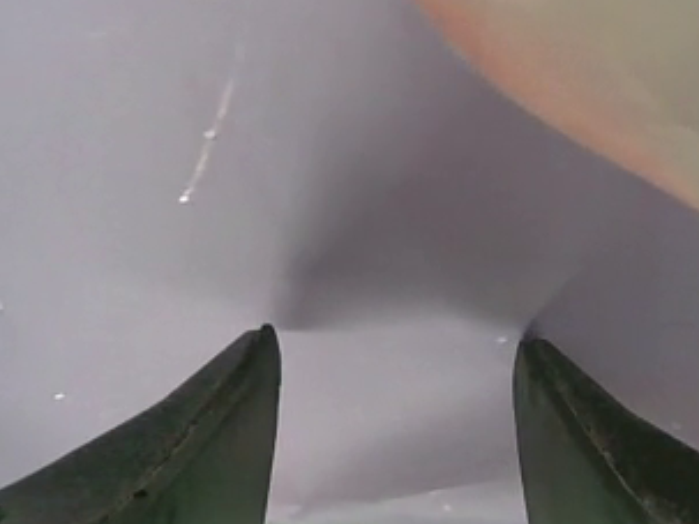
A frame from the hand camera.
(1) Is the point at (340, 100) nearer the camera than the point at (194, 328), or is it the reverse? Reply in plain English.
Solution: The point at (340, 100).
(2) What's the depth to the point at (307, 340)? Reply in plain English.
Solution: About 16.3 cm.
(3) Which of the point at (469, 5) and the point at (407, 241) is at the front, depth-wise? Reply in plain English.
Solution: The point at (469, 5) is closer.
